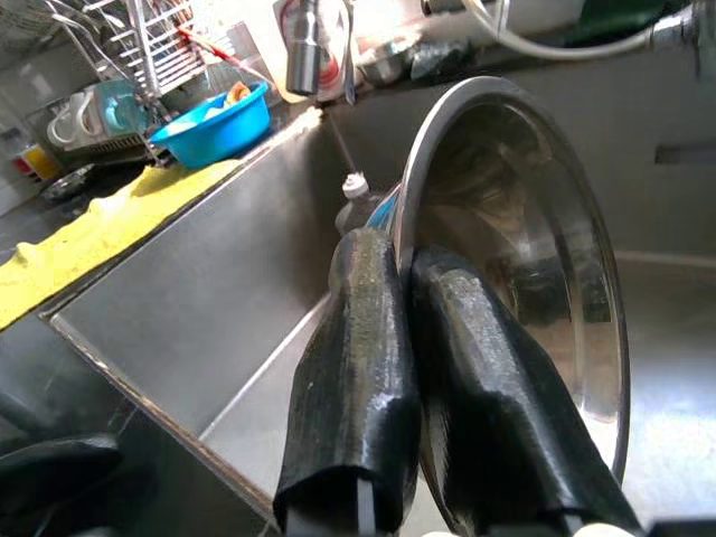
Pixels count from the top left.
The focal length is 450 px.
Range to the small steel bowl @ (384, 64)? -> ~20.4 inches.
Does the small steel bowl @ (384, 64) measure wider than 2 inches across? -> Yep.
